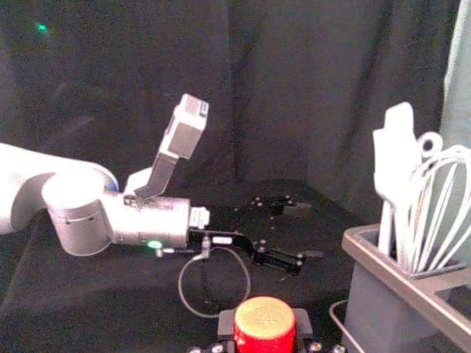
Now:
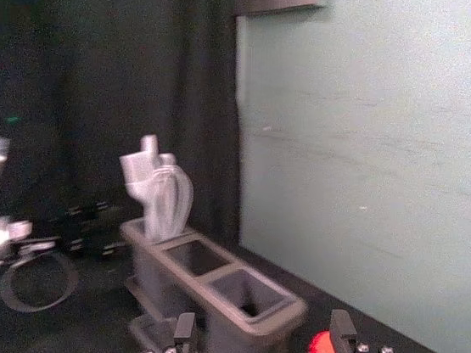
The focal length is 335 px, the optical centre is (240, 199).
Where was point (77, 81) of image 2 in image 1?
[259, 58]
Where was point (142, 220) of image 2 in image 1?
[370, 230]
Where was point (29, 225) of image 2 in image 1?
[207, 213]
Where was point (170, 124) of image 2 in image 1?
[350, 112]
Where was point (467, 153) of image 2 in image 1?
out of view
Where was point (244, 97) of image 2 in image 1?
[452, 81]
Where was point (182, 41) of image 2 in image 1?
[383, 10]
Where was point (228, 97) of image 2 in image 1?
[432, 81]
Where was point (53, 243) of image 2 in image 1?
[233, 238]
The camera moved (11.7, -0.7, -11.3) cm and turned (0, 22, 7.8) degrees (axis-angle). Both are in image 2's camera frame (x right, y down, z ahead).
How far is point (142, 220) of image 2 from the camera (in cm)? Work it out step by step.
Same point in image 1: (370, 230)
Lens distortion: small
Corrected for the turn = (370, 230) rotated by (0, -22, -7.8) degrees = (238, 220)
Parallax in x = 238 - 142 = 96 px
Pixels from centre = 238 - 240 = -2 px
Depth = (focal length * move right - pixels from centre * move ahead) / parallax = (335 * 11.7 - (-2) * (-11.3)) / 96 = (3919.5 - 22.6) / 96 = 3896.9 / 96 = 40.6 cm
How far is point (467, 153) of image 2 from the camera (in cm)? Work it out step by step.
Same point in image 1: out of view, so can't triangulate
Estimated depth: about 61.8 cm
